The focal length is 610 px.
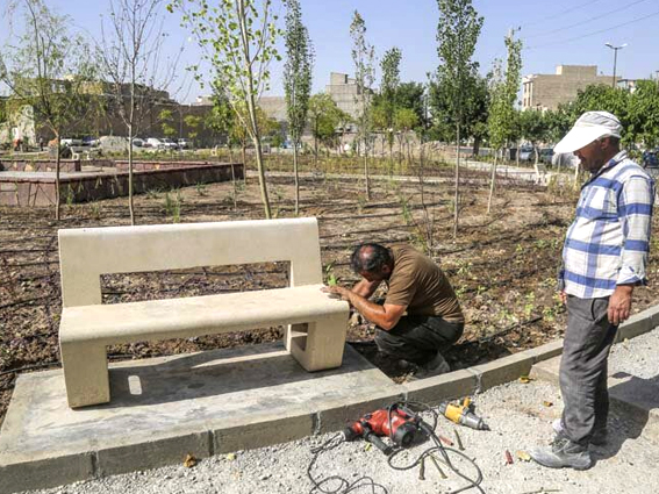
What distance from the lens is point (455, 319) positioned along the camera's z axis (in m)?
4.13

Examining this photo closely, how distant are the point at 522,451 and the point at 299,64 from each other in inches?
440

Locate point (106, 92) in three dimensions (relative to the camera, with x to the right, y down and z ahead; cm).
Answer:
(-400, -277, 1098)

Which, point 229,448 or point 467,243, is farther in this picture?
point 467,243

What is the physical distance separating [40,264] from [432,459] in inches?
217

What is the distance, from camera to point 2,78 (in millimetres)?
10698

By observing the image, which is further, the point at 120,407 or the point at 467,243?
the point at 467,243

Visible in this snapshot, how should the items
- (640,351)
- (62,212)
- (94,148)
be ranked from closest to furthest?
(640,351)
(62,212)
(94,148)

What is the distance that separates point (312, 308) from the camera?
3844 mm

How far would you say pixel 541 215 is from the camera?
11934mm

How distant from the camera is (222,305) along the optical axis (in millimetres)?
3871

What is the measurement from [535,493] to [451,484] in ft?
1.32

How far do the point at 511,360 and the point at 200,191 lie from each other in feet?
40.7

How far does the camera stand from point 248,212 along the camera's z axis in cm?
1202

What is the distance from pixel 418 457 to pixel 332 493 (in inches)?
22.4

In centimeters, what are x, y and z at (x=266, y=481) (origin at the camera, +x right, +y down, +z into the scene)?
(-31, 118, 305)

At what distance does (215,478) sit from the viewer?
10.1 ft

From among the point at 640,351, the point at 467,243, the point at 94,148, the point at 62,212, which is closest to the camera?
the point at 640,351

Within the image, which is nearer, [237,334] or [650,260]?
[237,334]

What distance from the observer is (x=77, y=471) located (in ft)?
9.86

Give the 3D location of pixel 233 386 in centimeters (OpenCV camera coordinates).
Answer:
(-62, 90, 393)

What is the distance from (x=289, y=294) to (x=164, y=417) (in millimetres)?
1142

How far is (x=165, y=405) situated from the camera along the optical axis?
365 centimetres
